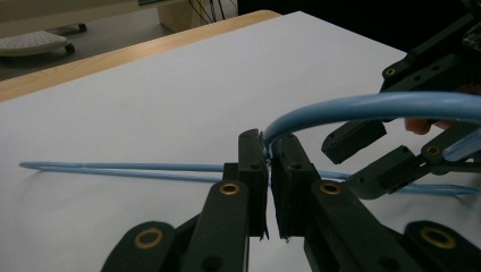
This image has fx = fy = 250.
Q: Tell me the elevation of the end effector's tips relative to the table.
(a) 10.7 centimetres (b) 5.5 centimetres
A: (a)
